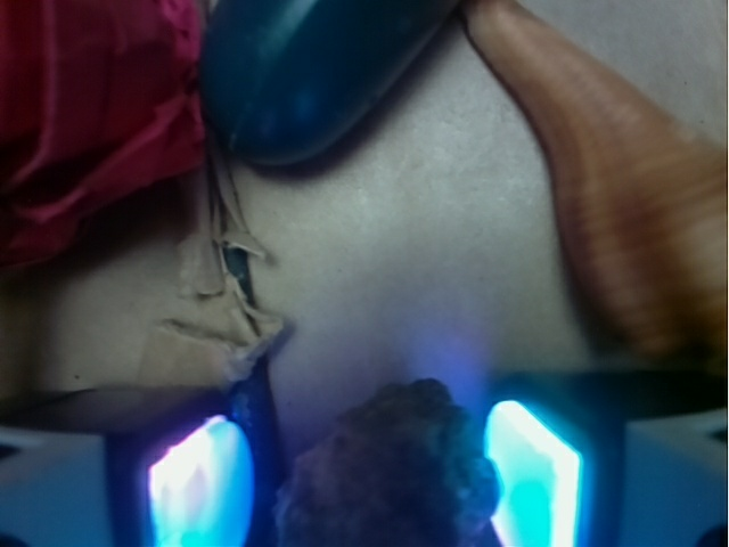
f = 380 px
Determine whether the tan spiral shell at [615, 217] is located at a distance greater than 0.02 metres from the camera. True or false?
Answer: True
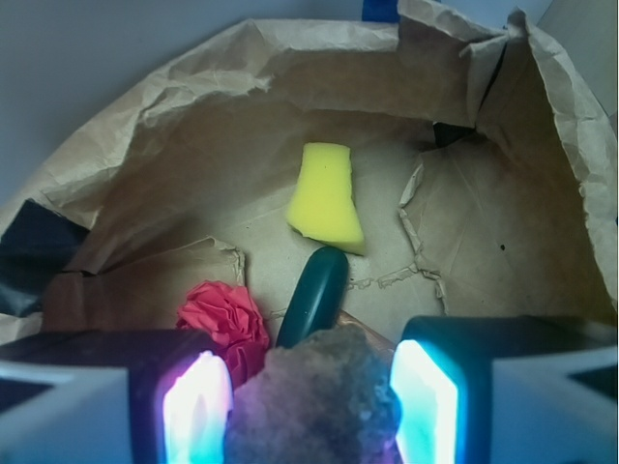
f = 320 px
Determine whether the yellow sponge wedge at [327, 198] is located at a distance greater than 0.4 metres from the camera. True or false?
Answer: False
